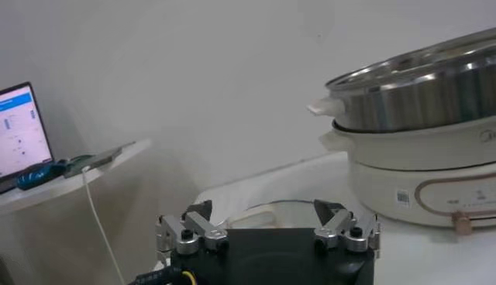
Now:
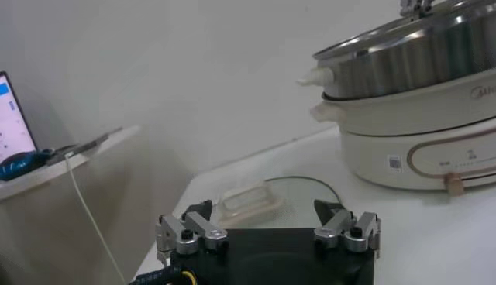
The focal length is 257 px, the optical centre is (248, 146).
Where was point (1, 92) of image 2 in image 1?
[24, 101]
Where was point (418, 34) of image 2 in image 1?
[429, 77]
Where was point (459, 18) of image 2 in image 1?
[470, 64]
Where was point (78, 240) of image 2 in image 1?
[83, 248]
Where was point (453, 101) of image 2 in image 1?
[463, 142]
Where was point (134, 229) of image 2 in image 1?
[138, 240]
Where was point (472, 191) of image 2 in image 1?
[481, 231]
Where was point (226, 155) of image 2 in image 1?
[234, 172]
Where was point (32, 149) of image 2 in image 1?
[48, 157]
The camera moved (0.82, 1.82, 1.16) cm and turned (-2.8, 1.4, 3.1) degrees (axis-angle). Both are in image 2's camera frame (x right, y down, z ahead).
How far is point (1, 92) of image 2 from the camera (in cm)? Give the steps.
Same point in image 1: (24, 101)
Lens distortion: small
Without the rotation = (24, 101) rotated by (2.8, -1.4, -3.1) degrees = (8, 100)
Parallax in y = 100 - 92 = 8 px, too small to triangulate
Estimated depth ~ 67.8 cm
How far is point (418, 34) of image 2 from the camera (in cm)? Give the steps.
Same point in image 1: (429, 77)
Lens distortion: small
Without the rotation = (429, 77) rotated by (2.8, -1.4, -3.1) degrees = (418, 55)
Parallax in y = 55 - 34 = 21 px
Pixels from centre = 55 - 146 = -91 px
Depth = (focal length * move down - pixels from centre * move ahead) / parallax = (257 * 1.82 - (-91) * 1.16) / 21 = (467.74 - (-105.56)) / 21 = 573.3 / 21 = 27.3 cm
